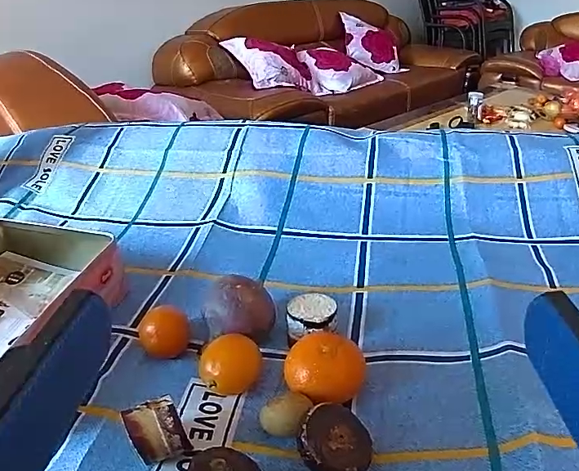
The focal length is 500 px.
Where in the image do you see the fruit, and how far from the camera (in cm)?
[323, 367], 27.1 cm

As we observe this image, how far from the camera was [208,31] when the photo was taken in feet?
8.526

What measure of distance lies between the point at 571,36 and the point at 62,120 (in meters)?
3.532

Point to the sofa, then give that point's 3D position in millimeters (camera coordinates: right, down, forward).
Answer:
(303, 69), at (69, -862, 2514)

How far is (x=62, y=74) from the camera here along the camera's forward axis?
1296 millimetres

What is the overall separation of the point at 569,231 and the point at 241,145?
358mm

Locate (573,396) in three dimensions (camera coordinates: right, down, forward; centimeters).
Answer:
(5.6, 3.5, 8.7)

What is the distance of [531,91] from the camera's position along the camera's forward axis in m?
2.574

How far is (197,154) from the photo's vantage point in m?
0.552

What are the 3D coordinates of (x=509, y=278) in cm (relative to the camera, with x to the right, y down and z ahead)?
(17.2, 3.9, 37.0)

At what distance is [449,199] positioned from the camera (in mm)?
475

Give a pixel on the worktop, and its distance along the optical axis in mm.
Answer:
(474,224), 449 mm

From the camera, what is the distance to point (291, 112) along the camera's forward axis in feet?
7.313

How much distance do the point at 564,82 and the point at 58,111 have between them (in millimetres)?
2862

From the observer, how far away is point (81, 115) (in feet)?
3.990

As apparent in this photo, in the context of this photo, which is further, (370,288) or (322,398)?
(370,288)

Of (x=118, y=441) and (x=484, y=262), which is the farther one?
(x=484, y=262)

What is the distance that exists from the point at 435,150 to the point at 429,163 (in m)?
0.020

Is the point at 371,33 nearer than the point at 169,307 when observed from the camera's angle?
No

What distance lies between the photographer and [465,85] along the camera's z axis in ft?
10.486
